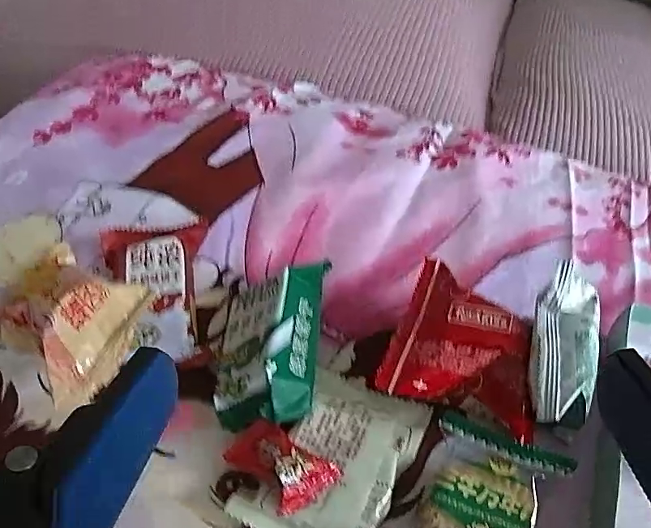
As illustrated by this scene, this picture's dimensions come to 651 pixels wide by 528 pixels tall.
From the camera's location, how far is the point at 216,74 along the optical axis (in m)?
0.422

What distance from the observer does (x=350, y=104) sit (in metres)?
0.392

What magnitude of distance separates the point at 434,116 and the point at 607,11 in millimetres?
448

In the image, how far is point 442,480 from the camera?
18.8 centimetres

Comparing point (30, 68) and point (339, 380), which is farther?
point (30, 68)

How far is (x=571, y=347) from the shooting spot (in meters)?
0.184

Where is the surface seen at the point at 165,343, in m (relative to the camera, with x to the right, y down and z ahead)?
(-0.076, 0.039, 0.226)

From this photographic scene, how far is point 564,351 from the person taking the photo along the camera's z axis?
18.4cm

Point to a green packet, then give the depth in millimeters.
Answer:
(276,345), 209 millimeters

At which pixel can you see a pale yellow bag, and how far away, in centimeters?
(78,325), 19.1 centimeters

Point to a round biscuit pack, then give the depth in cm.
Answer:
[475, 516], 17.8 cm

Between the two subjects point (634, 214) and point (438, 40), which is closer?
point (634, 214)

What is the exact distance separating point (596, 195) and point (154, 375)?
335 millimetres

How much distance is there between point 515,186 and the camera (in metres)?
0.327

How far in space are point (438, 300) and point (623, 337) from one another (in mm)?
101

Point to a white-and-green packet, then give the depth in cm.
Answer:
(563, 349), 18.4 cm

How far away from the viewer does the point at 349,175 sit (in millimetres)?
324

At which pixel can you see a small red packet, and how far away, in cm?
(297, 468), 18.2 cm

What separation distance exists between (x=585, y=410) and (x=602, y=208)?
18.8 cm

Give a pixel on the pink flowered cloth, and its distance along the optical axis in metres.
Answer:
(427, 180), 0.329 metres

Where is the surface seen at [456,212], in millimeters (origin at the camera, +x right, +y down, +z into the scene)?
(84, -32, 311)

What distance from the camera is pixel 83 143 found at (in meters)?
0.340

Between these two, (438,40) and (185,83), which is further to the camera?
(438,40)
